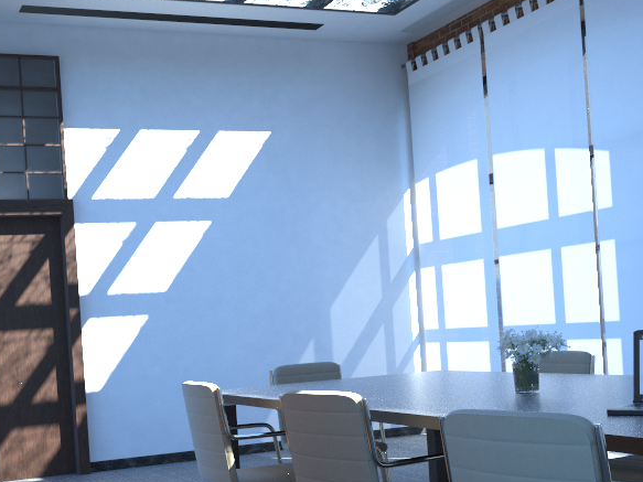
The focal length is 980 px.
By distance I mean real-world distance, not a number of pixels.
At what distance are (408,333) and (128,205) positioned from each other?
317cm

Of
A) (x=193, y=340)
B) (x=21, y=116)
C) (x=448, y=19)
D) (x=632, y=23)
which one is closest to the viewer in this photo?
(x=632, y=23)

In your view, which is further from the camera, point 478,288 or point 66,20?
point 478,288

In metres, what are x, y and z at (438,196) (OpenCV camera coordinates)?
(1.13, -0.42, 9.78)

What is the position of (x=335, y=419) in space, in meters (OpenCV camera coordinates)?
(0.06, 0.70, 3.78)

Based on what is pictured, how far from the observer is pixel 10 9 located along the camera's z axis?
324 inches

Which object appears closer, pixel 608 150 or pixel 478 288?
pixel 608 150

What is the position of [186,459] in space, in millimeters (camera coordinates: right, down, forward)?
(-1238, 2014, 8837)

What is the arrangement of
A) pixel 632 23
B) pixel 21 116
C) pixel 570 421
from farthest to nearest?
pixel 21 116 → pixel 632 23 → pixel 570 421

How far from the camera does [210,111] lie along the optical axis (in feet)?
30.6

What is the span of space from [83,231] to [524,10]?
13.9 feet

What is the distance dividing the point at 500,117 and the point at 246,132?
7.72ft

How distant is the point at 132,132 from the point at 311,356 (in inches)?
108

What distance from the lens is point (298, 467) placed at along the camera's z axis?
404 centimetres

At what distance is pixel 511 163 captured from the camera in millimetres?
8777

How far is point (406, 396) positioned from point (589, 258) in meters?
3.63

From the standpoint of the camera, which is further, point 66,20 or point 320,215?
point 320,215

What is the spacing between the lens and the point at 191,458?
349 inches

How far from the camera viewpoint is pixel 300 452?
13.1 feet

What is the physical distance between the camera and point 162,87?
9.14 m

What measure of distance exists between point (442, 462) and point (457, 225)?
10.9 ft

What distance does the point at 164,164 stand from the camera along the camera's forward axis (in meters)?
9.07

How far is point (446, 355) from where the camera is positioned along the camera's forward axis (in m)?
9.69
